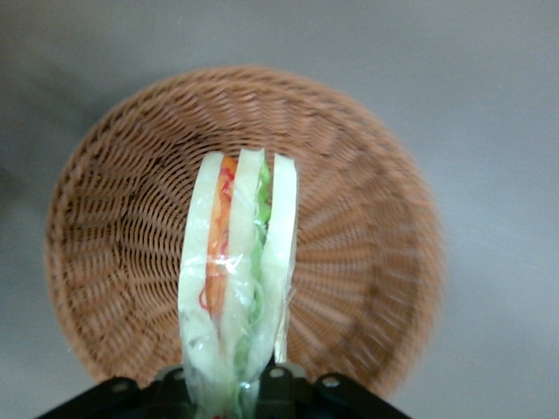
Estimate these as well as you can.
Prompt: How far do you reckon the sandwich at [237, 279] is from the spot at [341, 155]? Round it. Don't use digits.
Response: six inches

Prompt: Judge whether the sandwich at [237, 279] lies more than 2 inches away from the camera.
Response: yes

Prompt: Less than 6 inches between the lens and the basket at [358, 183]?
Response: no

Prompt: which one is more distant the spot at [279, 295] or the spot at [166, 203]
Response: the spot at [166, 203]

